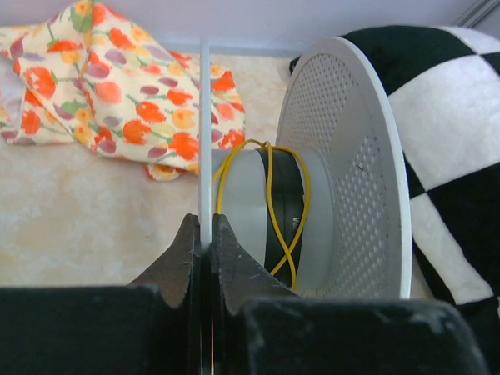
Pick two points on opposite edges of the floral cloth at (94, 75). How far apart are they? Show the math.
Actual size: about 17.4 cm
Edges: (78, 142), (112, 9)
Size in the image = sqrt((112 - 78)^2 + (142 - 9)^2) = 137 px
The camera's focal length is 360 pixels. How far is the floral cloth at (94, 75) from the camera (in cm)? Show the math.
Distance = focal length * actual size / size in the image = 360 * 17.4 / 137 = 45.7 cm
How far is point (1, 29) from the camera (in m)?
0.489
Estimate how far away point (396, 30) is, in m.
0.541
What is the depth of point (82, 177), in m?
0.448
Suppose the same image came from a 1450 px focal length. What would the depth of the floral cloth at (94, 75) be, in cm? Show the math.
Distance = focal length * actual size / size in the image = 1450 * 17.4 / 137 = 184.2 cm
